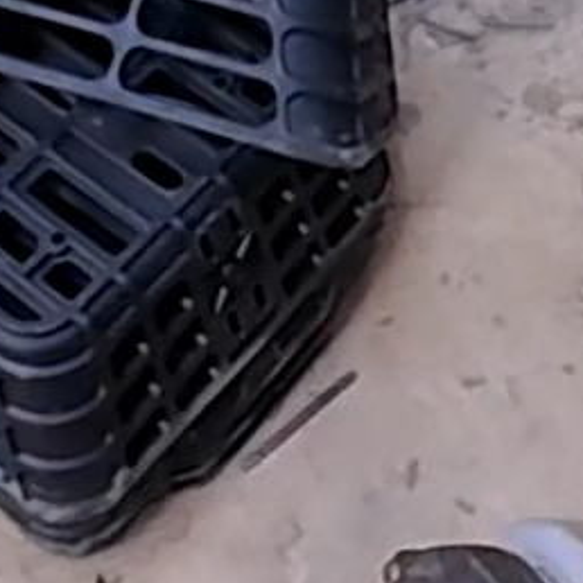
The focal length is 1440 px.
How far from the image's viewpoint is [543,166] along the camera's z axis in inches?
41.18

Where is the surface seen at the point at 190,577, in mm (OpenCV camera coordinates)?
(-61, 172, 875)

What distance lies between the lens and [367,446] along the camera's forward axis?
0.94m

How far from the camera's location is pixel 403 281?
99.6 cm

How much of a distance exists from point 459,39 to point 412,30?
0.04 m

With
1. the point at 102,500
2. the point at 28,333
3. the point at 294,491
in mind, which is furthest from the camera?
the point at 294,491

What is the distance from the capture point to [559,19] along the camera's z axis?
3.684 ft

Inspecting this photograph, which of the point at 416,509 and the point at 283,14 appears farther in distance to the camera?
the point at 416,509

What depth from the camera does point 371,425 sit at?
94.6 cm

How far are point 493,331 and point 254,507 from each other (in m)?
0.21

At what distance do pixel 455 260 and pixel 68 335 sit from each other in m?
0.35

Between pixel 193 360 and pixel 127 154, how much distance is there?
12.3 centimetres

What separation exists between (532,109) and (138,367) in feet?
1.42

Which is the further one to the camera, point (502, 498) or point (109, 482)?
point (502, 498)

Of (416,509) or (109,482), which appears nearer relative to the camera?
(109,482)

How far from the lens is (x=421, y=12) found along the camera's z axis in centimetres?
111.7

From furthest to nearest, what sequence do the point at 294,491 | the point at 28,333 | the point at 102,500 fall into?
the point at 294,491 → the point at 102,500 → the point at 28,333

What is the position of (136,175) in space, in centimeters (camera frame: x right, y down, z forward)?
(-8.4, -6.4, 78.1)

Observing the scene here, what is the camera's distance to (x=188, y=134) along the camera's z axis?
78.4 cm

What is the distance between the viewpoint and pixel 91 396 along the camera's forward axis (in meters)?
0.76

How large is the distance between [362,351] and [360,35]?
0.26 meters

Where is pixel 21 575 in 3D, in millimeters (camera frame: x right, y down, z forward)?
(-164, 172, 877)

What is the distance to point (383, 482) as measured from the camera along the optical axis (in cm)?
92.9
